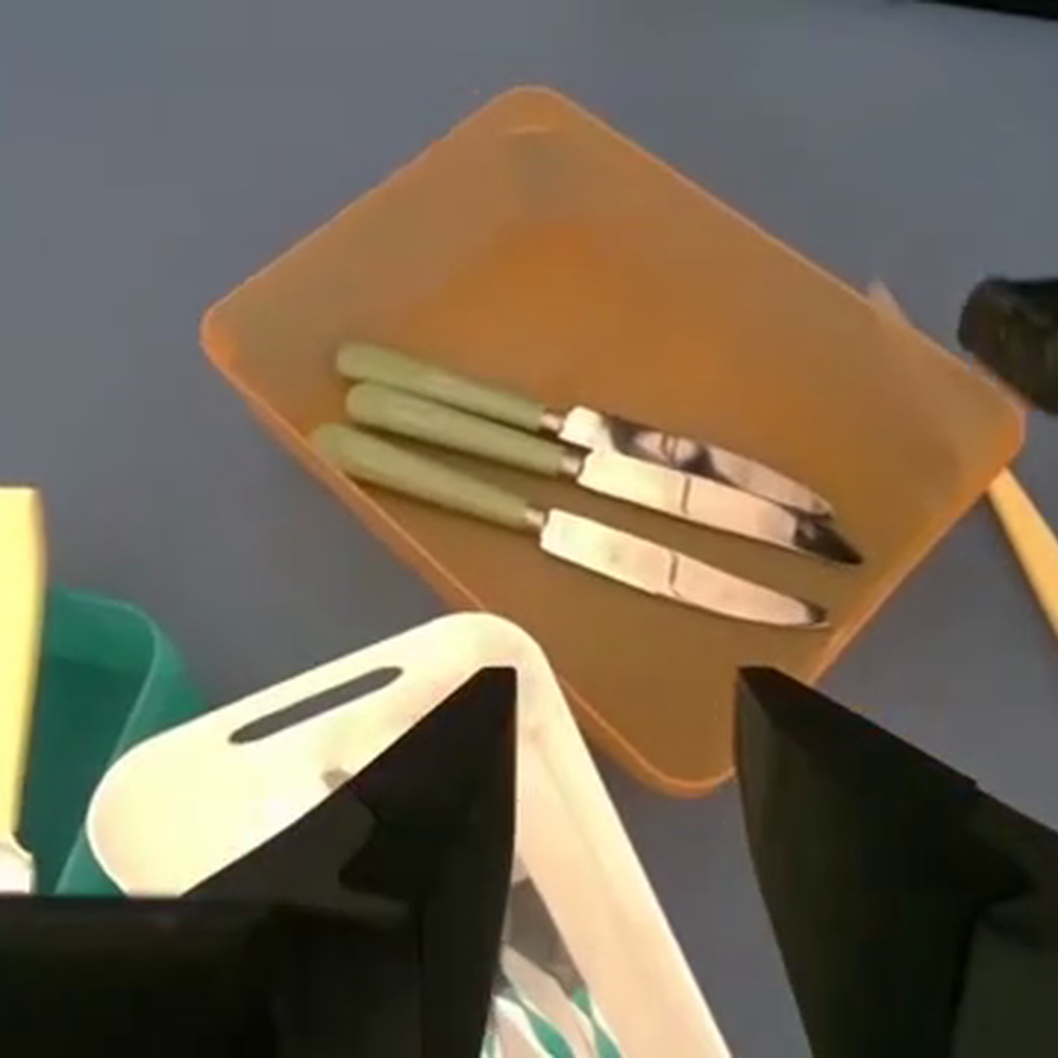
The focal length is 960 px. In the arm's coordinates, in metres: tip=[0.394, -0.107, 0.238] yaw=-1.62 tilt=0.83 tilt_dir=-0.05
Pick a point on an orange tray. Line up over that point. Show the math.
Orange tray: pixel (536, 260)
Going straight down, the gripper lands at: (573, 901)
Gap right in the image ~ -0.011 m
Gap up in the image ~ 0.287 m
Image right, in the arm's axes = (cos(yaw), sin(yaw)) = (cos(-1.62), sin(-1.62)) = (-0.049, -0.999)
Image up, in the arm's axes = (-sin(yaw), cos(yaw)) = (0.999, -0.049)
Move = gap right * image right + gap up * image up = -0.011 * (-0.049, -0.999) + 0.287 * (0.999, -0.049) = (0.287, -0.003) m
Target = tip + move = (0.394, -0.107) + (0.287, -0.003) = (0.681, -0.110) m
Distance to move = sqrt(0.287**2 + (-0.003)**2) = 0.287 m
Already lined up (within 0.02 m)? 0.287 >= 0.02, so no
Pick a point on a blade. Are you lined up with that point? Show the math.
Blade: pixel (639, 562)
Going straight down, the gripper lands at: (573, 901)
Gap right in the image ~ 0.030 m
Gap up in the image ~ 0.132 m
Image right, in the arm's axes = (cos(yaw), sin(yaw)) = (cos(-1.62), sin(-1.62)) = (-0.049, -0.999)
Image up, in the arm's axes = (-sin(yaw), cos(yaw)) = (0.999, -0.049)
Move = gap right * image right + gap up * image up = 0.030 * (-0.049, -0.999) + 0.132 * (0.999, -0.049) = (0.130, -0.036) m
Target = tip + move = (0.394, -0.107) + (0.130, -0.036) = (0.524, -0.143) m
Distance to move = sqrt(0.130**2 + (-0.036)**2) = 0.135 m
Lined up (within 0.02 m)? 0.135 >= 0.02, so no
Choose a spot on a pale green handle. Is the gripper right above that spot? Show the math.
Pale green handle: pixel (365, 362)
Going straight down, the gripper lands at: (573, 901)
Gap right in the image ~ -0.085 m
Gap up in the image ~ 0.222 m
Image right, in the arm's axes = (cos(yaw), sin(yaw)) = (cos(-1.62), sin(-1.62)) = (-0.049, -0.999)
Image up, in the arm's axes = (-sin(yaw), cos(yaw)) = (0.999, -0.049)
Move = gap right * image right + gap up * image up = -0.085 * (-0.049, -0.999) + 0.222 * (0.999, -0.049) = (0.226, 0.074) m
Target = tip + move = (0.394, -0.107) + (0.226, 0.074) = (0.620, -0.033) m
Distance to move = sqrt(0.226**2 + 0.074**2) = 0.238 m
Lined up (within 0.02 m)? 0.238 >= 0.02, so no
